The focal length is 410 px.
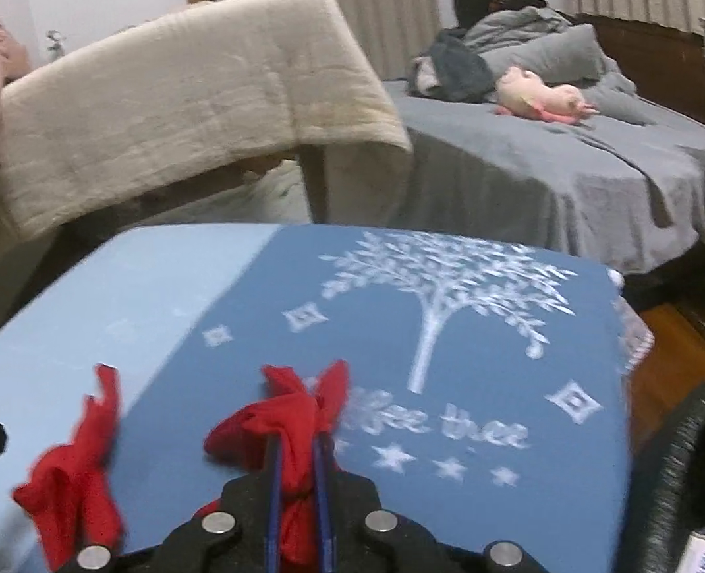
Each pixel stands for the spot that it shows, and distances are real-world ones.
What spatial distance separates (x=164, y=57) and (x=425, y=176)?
0.808 meters

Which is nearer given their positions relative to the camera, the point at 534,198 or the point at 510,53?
the point at 534,198

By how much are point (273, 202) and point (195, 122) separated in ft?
4.366

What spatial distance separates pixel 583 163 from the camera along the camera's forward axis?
2.406 feet

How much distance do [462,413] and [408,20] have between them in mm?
2912

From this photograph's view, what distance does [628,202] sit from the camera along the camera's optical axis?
2.463ft

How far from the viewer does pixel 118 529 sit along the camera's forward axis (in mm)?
150

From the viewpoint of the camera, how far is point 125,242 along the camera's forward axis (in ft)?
1.550

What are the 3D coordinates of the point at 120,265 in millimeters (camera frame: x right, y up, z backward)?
(-266, 31, -416)

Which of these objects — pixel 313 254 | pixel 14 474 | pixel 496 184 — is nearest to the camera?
pixel 14 474

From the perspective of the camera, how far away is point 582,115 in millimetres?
958

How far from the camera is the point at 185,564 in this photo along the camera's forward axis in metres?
0.053

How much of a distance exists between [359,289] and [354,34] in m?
2.597

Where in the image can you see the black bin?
[692,471]

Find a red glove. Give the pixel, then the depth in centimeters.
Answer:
(290, 418), 12.7 centimeters

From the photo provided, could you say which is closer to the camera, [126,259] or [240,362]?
[240,362]

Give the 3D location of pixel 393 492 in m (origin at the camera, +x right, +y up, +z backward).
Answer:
(0.021, -0.095, -0.172)

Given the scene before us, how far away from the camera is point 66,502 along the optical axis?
5.99 inches

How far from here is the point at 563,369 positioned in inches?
8.81
